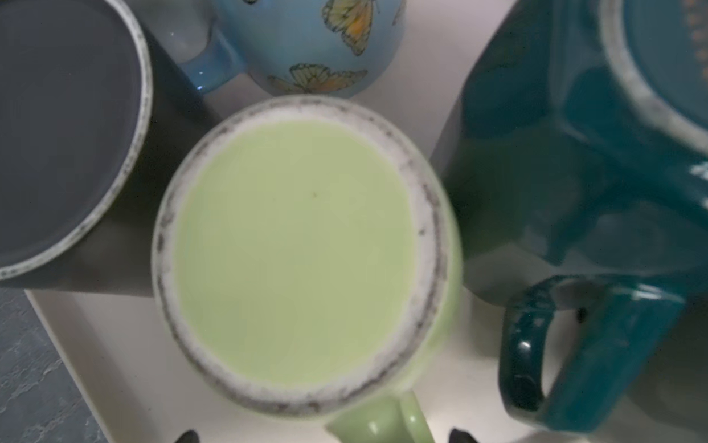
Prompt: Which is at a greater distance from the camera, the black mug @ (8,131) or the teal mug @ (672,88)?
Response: The black mug

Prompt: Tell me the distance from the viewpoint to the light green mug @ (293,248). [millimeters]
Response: 72 millimeters

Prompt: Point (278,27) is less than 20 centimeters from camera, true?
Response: Yes

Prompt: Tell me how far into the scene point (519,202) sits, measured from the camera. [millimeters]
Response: 90 millimeters

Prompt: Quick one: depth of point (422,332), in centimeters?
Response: 6.8 centimeters

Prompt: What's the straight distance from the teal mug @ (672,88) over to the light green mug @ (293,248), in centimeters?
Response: 6.7 centimeters

